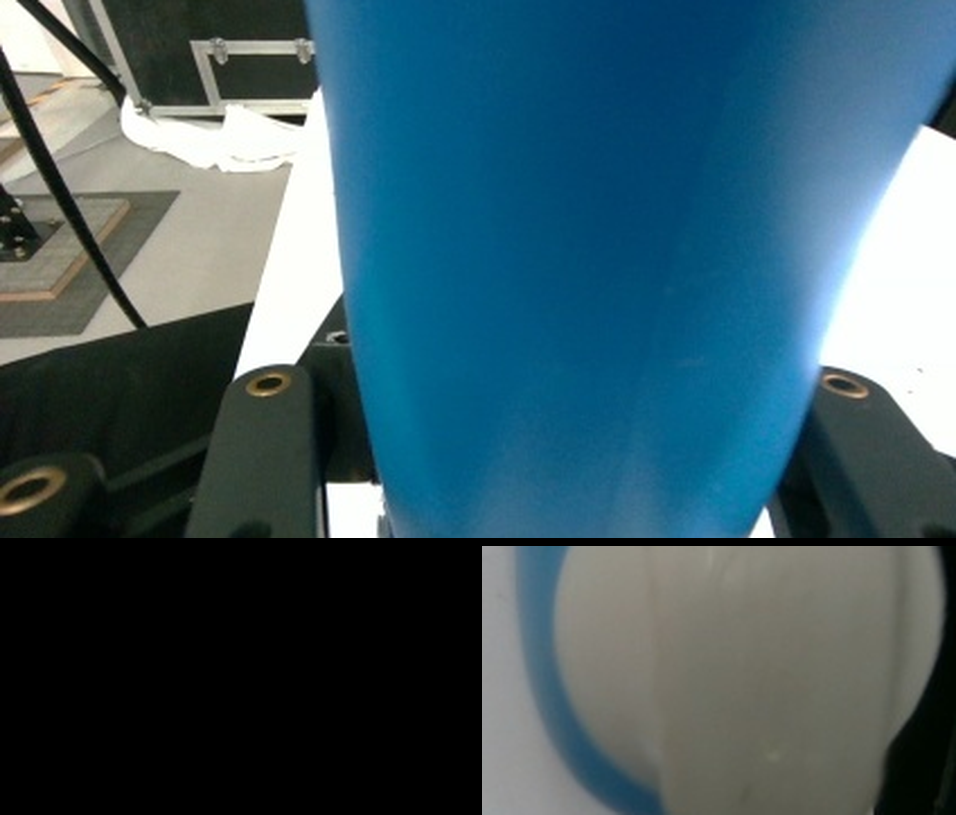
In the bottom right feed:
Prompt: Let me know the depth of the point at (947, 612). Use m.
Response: Estimated at 0.442 m.

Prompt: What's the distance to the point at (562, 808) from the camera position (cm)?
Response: 28.8 cm or so.

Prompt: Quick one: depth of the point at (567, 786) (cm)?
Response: Around 28.6 cm.

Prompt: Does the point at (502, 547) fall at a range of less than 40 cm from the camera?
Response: yes

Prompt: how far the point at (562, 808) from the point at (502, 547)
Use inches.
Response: ~5.8 in

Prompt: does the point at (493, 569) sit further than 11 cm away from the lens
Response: yes

